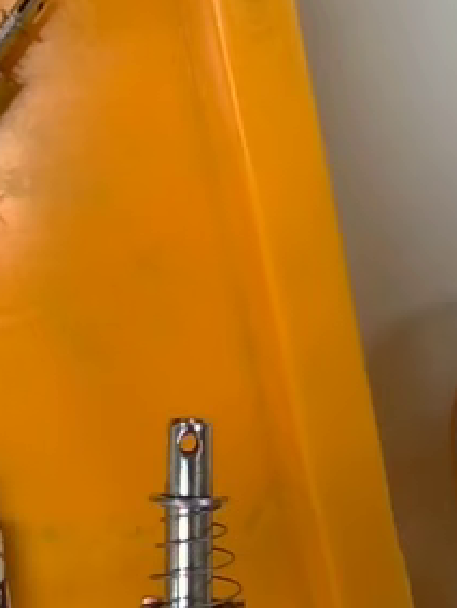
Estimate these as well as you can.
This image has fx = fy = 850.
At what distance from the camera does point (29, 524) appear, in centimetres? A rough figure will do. Close to 24 centimetres.
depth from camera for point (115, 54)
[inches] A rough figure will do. Its depth is about 9 inches.
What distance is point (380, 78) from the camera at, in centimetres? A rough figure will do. It's 23 centimetres away.
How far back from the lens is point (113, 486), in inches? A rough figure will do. Point (113, 486) sits about 9 inches away.
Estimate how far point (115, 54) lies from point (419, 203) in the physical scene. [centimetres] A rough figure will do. Straight line: 9 centimetres.
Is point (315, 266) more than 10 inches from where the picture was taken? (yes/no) no
